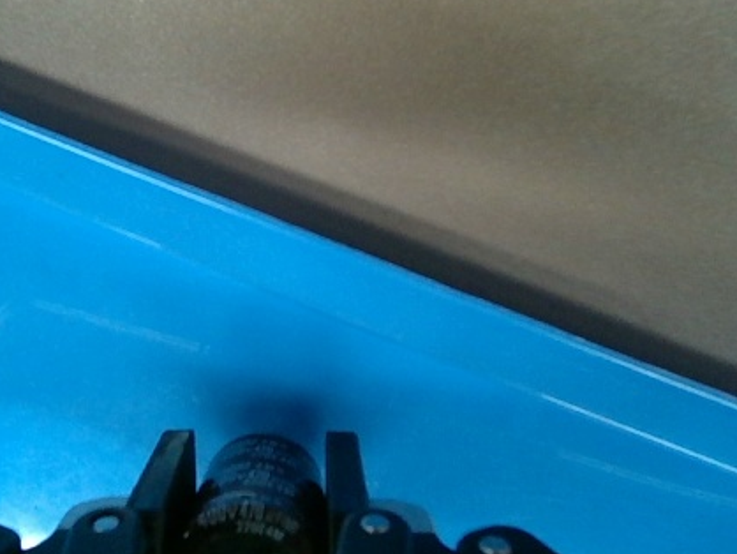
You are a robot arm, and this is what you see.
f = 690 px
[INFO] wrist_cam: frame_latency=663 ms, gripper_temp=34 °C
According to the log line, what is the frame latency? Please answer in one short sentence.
The frame latency is 663 ms.
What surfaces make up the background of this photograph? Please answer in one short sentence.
The background consists of a smooth blue surface with a straight edge and a brownish surface beyond it.
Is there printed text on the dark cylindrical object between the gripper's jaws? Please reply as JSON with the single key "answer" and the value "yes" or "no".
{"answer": "yes"}
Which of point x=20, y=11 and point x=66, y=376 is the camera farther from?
Point x=66, y=376 is further.
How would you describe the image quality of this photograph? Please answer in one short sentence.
The image is somewhat soft and grainy, with a bright glare in the lower left corner.
